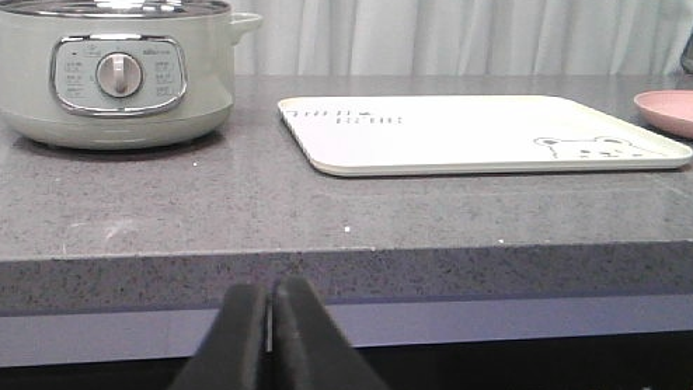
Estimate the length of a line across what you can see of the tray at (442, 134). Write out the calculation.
Real span ≈ 38.5 cm
Endpoints: (295, 137), (651, 132)
Span in pixels = √((651 − 295)² + (137 − 132)²) = 356 px
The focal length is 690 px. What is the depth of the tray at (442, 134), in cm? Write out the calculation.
Distance from the camera = focal length × real span / span in pixels = 690 × 38.5 / 356 = 74.6 cm
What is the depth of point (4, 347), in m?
0.481
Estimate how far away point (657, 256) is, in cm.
51.1
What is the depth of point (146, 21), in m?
0.624
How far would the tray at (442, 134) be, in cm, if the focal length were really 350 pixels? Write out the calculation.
Distance from the camera = focal length × real span / span in pixels = 350 × 38.5 / 356 = 37.9 cm
